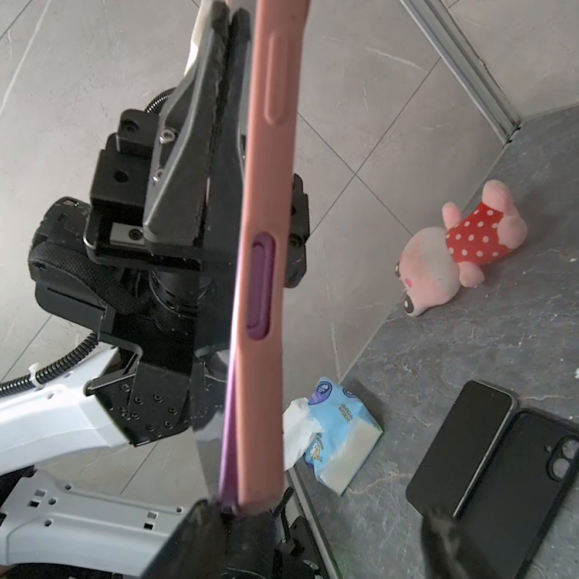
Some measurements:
Approach-axis distance from fingertips to the pink phone case at pixel 248,352, please. Report lengths in centimeters. 0.6
Approach-axis distance from fingertips to the black case at pixel 514,501, please. Report lengths in centimeters. 17.4
Say whether the arm needs to shift left or right to align with the black case at pixel 514,501. right
How far left or right of the fingertips is the pink phone case at pixel 248,352? Report lengths in centimeters. Count right as positive. -1.7
How far above or below the gripper's pointing line does the pink phone case at pixel 248,352 sit in the in-hand camera? Report lengths in centimeters. Use signs: + is down. -4.0
